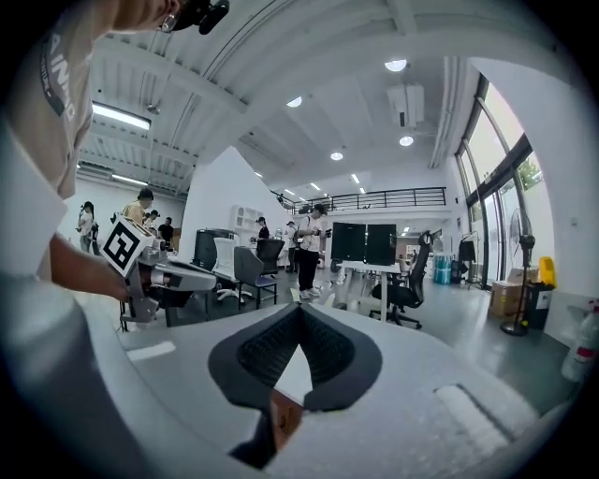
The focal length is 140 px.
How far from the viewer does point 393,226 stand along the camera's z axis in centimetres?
142.1

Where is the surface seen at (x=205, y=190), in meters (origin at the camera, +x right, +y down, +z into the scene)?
(-1.967, -0.920, 2.573)

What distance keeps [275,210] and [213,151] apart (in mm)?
3116

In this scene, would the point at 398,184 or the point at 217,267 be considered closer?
the point at 217,267

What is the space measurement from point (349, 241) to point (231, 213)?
119.47 inches

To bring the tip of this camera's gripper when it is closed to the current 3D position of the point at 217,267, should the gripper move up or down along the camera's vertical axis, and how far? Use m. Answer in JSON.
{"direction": "down", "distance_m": 0.404}

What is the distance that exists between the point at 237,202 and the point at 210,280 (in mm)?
3842

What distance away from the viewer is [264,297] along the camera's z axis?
2.114 meters

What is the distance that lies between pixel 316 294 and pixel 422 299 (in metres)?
1.768

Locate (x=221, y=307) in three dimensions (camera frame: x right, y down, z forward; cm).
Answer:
(-98.8, 92.5, 154.0)

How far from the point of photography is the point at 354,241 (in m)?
1.612

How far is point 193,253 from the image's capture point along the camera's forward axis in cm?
220.9

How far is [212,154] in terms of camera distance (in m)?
2.037

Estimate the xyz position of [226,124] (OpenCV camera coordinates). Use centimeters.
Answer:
(-101.3, -151.1, 153.1)

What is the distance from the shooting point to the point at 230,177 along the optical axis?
3363 mm

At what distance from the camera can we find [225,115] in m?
1.467

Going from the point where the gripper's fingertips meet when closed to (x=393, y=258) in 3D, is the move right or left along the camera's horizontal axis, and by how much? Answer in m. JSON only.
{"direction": "right", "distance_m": 1.052}

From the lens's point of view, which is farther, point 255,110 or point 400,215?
point 400,215

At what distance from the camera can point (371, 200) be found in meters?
5.828

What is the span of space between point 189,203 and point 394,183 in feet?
23.549

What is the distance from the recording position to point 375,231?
1534 millimetres

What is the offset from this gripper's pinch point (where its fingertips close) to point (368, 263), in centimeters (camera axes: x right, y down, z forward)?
(81.8, 29.0, 144.8)

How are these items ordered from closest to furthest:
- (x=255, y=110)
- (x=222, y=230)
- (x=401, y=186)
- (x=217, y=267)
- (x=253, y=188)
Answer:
(x=255, y=110)
(x=217, y=267)
(x=222, y=230)
(x=253, y=188)
(x=401, y=186)

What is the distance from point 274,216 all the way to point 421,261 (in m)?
4.403

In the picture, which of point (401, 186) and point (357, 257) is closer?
point (357, 257)

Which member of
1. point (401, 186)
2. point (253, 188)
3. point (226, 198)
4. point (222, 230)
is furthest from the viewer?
point (401, 186)

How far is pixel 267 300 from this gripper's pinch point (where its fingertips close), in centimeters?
216.1
